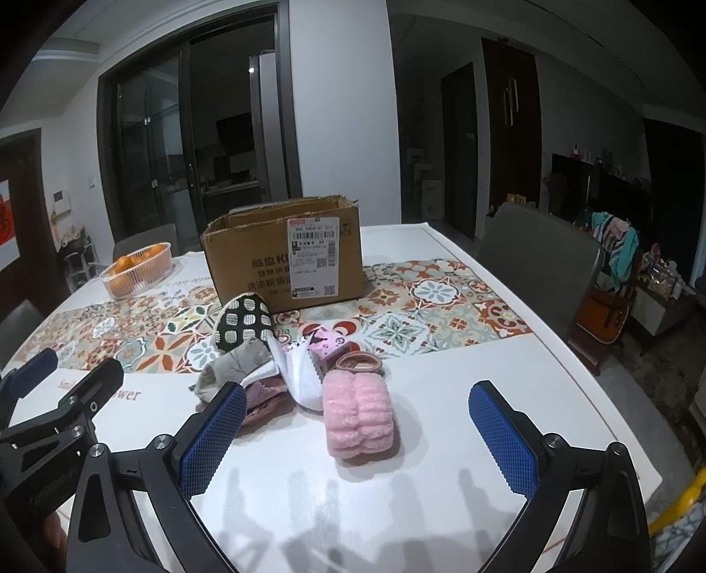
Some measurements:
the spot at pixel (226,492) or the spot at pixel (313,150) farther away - the spot at pixel (313,150)
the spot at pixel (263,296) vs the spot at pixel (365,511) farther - the spot at pixel (263,296)
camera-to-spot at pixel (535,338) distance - 321mm
